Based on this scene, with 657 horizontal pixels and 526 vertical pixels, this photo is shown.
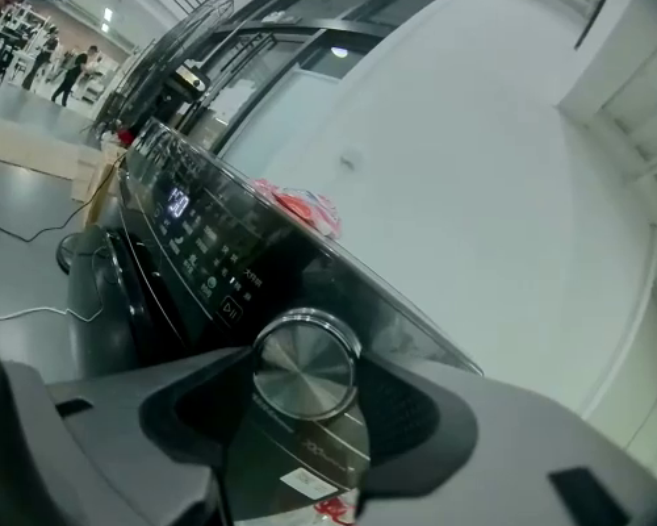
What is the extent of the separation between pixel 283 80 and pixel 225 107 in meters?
0.676

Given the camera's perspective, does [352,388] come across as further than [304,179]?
No

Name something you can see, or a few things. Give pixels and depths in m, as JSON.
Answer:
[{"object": "dial", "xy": [305, 368], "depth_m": 0.097}]

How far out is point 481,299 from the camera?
2.391 ft

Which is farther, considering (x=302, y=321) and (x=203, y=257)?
(x=203, y=257)

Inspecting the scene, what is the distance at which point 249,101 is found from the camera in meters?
1.430

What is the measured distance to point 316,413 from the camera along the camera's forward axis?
0.317 feet

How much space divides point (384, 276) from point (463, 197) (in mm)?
495

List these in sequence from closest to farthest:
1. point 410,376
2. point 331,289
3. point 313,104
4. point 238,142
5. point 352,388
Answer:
point 410,376, point 352,388, point 331,289, point 313,104, point 238,142

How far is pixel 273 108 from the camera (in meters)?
1.429

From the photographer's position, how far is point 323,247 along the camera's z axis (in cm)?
12.3

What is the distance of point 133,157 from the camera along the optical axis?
0.206 metres

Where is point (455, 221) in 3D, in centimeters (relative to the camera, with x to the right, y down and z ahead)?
(54.5, -17.2, 77.3)

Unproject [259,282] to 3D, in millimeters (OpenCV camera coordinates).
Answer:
(-46, 13, 126)

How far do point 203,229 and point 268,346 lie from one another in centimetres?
11.0

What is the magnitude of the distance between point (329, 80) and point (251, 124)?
787 millimetres

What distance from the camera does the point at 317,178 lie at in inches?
37.24

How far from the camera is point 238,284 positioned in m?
0.128
